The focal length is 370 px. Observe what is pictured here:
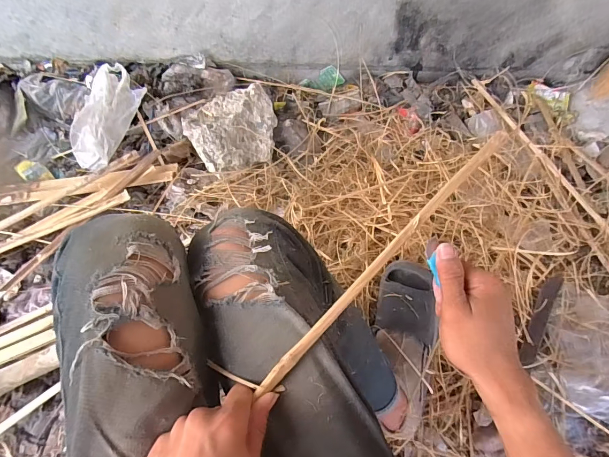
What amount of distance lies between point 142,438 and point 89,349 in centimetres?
8.5

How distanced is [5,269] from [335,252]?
0.69 m

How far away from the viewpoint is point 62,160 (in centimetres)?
91.2

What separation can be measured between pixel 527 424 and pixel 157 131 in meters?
0.93

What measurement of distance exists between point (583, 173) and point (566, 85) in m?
0.28

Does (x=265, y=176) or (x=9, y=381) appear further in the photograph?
(x=265, y=176)

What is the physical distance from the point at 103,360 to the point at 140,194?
0.65 meters

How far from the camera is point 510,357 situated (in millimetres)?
327

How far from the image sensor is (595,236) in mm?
848

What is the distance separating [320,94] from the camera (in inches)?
40.43

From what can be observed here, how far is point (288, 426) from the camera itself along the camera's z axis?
0.33 meters

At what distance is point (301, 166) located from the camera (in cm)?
91.0

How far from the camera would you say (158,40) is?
943 mm

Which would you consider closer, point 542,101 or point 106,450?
point 106,450

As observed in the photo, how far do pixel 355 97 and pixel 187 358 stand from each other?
0.86m

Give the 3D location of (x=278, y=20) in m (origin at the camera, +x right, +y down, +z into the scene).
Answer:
(-0.064, -0.510, 0.909)

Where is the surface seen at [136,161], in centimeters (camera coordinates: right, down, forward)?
(-39.7, -15.8, 87.8)

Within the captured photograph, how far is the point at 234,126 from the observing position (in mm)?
878

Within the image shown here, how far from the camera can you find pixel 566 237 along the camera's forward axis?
844 mm

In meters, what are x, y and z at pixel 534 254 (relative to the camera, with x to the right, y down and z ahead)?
(0.508, 0.057, 0.819)

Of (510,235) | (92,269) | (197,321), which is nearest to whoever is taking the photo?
(92,269)

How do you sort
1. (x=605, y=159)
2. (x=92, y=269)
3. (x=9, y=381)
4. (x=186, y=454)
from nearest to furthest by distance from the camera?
(x=186, y=454), (x=92, y=269), (x=9, y=381), (x=605, y=159)

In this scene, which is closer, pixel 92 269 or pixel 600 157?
pixel 92 269
